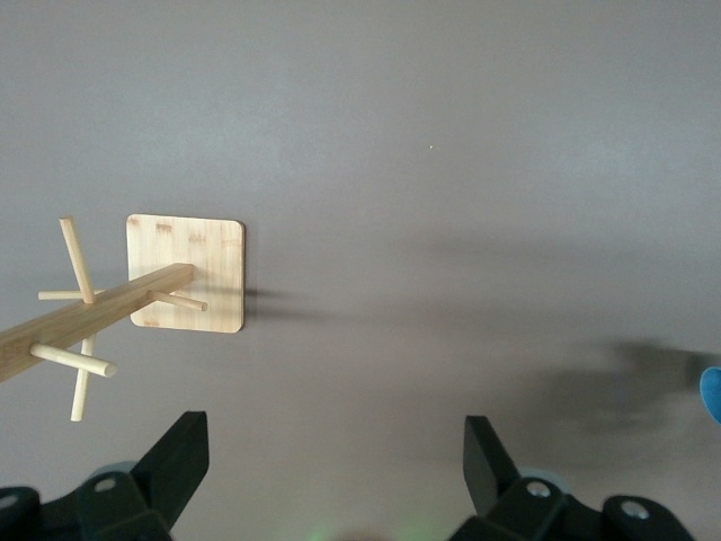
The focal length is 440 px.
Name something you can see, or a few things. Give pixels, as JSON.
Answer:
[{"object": "cup", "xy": [713, 396]}]

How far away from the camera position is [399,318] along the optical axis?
0.621 meters

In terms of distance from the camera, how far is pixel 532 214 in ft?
1.933

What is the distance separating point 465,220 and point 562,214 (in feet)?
0.430

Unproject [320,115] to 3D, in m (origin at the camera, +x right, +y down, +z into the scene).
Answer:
(-0.057, -0.209, 0.569)

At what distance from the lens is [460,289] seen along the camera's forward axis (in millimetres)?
611

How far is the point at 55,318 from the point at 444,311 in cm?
45.1

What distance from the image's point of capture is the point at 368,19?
545 millimetres

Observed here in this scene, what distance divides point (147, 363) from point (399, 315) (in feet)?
1.244

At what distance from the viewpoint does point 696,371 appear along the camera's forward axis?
2.061 feet

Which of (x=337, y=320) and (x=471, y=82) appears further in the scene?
(x=337, y=320)

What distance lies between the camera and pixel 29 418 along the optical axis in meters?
0.665

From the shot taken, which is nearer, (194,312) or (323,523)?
(194,312)

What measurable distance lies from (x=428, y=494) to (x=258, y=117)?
0.607 m

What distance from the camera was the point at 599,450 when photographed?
655 millimetres

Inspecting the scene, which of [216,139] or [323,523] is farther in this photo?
[323,523]

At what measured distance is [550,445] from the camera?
0.655 m

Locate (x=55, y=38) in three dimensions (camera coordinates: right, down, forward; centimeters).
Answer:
(-39.6, -30.3, 55.6)
